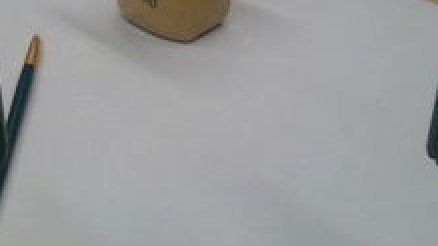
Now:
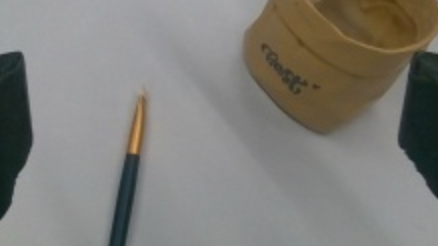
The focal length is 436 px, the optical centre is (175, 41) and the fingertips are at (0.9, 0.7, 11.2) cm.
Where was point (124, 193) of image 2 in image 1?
[20, 88]
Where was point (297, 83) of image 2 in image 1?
out of view
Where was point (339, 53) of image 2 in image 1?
out of view
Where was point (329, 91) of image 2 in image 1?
out of view
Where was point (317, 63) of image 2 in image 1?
out of view
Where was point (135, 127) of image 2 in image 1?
[30, 51]
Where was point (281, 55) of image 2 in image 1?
out of view
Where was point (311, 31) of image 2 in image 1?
out of view
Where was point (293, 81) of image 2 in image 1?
out of view
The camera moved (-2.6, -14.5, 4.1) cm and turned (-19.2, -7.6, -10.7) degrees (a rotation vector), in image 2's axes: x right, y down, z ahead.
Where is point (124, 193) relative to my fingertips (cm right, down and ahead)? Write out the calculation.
Same point in image 1: (20, 88)
Lens distortion: small
Corrected for the turn = (20, 88) rotated by (19.2, 7.6, 10.7) degrees = (87, -83)
Disparity in y = -83 − 193 = -276 px
Pixels from centre = -83 − 41 = -124 px
Depth = (focal length × move down − pixels from centre × move ahead) ÷ disparity = (436 × (-14.5) − (-124) × 4.1) ÷ (-276) = (-6322 − (-508.4)) ÷ (-276) = -5813.6 ÷ (-276) = 21.1 cm
Right of the camera = (x − centre x) × depth ÷ focal length = (124 − 175) × 21.1 ÷ 436 = -2.5 cm
Down from the camera = (y − centre y) × depth ÷ focal length = (193 − 41) × 21.1 ÷ 436 = 7.4 cm
Offset = (right, down, depth) − fingertips = (-2.5, 7.4, 21.1) − (0.9, 0.7, 11.2) = (-3.4, 6.7, 9.9) cm
If I closed now, would that point be between the fingertips? no
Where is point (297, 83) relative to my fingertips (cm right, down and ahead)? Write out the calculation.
Same point in image 1: out of view, so can't triangulate
Depth ≈ 22.5 cm
Right of the camera = (x − centre x) × depth ÷ focal length = (297 − 175) × 22.5 ÷ 436 = 6.3 cm
Down from the camera = (y − centre y) × depth ÷ focal length = (83 − 41) × 22.5 ÷ 436 = 2.2 cm
Offset = (right, down, depth) − fingertips = (6.3, 2.2, 22.5) − (0.9, 0.7, 11.2) = (5.4, 1.5, 11.3) cm
If I closed now, would that point be between the fingertips? no
